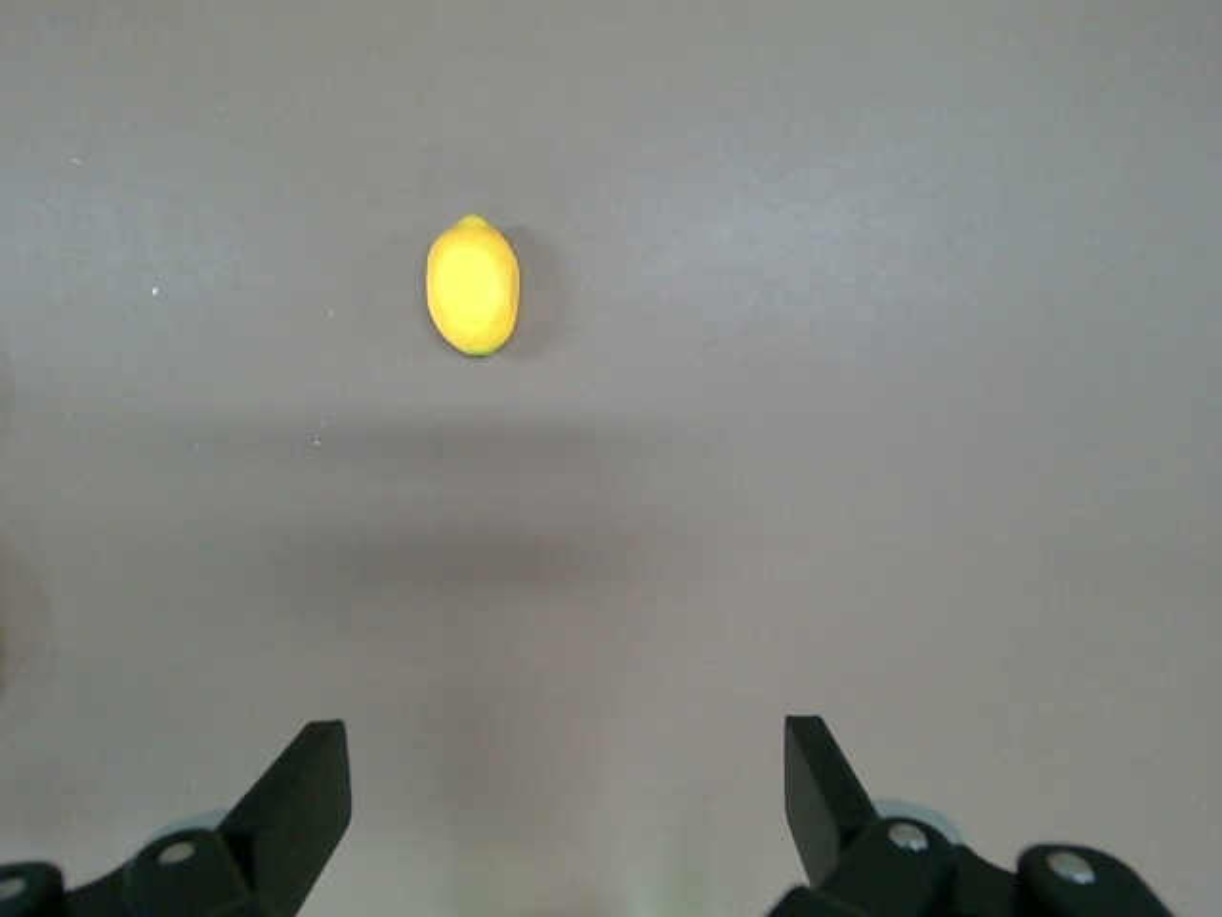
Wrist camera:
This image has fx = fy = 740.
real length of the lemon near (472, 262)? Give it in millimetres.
90 mm
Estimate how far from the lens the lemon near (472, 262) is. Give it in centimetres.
47.0 cm
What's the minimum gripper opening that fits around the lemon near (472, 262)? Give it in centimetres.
5.9 cm
